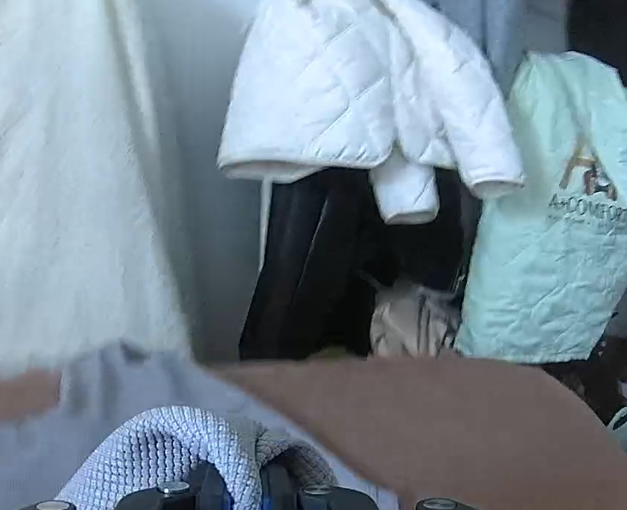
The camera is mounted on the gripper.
For the spot at (422, 170) and the spot at (181, 35), whose distance to the camera is larger? -> the spot at (181, 35)
For the spot at (266, 96) and the spot at (300, 196), whose distance to the camera is larger? -> the spot at (300, 196)
How far does the spot at (447, 156) lie from the point of view of this shot? -> 75.0 centimeters
